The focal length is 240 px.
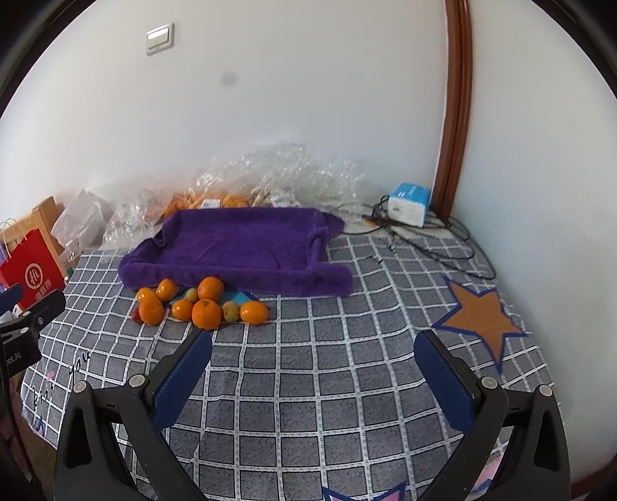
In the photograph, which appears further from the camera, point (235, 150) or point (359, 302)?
point (235, 150)

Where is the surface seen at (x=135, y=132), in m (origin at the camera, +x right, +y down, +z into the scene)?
(-0.516, -0.377, 0.466)

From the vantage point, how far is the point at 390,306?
31.6 centimetres

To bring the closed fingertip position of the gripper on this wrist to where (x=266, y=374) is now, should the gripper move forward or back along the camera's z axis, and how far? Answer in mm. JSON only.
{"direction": "forward", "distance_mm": 112}

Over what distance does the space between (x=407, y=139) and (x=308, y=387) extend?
2.076 feet

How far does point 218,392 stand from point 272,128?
57.4 centimetres

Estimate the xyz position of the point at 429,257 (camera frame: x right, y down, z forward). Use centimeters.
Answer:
(22.3, -0.9, 42.0)

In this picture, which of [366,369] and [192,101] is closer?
[366,369]

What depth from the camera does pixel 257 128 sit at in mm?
524

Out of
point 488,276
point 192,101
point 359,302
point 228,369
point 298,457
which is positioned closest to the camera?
point 298,457

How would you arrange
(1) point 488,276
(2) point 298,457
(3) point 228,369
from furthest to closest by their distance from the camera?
(1) point 488,276
(3) point 228,369
(2) point 298,457

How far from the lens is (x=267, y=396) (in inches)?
8.59

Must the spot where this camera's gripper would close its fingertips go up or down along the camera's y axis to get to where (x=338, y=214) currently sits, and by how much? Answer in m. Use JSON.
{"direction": "up", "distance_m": 0.142}

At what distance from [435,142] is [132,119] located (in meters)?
0.885

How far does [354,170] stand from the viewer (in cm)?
53.4

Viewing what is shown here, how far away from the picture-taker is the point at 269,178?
1.803 ft

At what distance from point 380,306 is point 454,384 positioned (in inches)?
10.16

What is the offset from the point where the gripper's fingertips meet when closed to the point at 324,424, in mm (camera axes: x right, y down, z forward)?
(10, 126, 69)

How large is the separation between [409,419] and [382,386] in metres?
0.050

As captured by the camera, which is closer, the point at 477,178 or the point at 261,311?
the point at 261,311

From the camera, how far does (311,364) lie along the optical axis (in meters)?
0.254

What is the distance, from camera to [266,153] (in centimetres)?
55.0

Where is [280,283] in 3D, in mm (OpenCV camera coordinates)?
(-46, 31, 333)

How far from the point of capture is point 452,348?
10.05 inches

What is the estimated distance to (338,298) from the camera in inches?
13.35

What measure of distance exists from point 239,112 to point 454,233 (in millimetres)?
620

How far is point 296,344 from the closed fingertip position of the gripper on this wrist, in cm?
16.2
